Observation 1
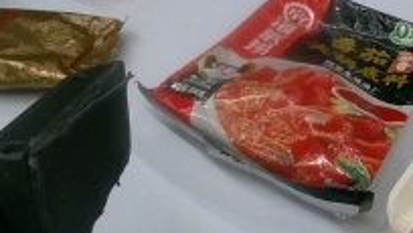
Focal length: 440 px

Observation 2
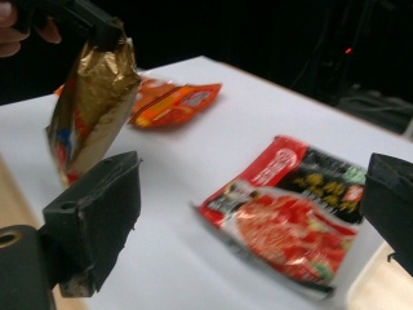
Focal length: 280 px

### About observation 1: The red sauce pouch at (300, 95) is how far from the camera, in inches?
~10.3 inches

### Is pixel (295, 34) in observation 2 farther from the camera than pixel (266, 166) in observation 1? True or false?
true

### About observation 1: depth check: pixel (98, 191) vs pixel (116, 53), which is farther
pixel (116, 53)

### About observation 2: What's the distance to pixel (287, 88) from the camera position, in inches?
~65.0 inches

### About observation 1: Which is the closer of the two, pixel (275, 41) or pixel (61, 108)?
pixel (61, 108)

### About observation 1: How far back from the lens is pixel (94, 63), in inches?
~12.9 inches

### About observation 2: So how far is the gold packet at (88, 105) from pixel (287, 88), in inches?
~61.2 inches

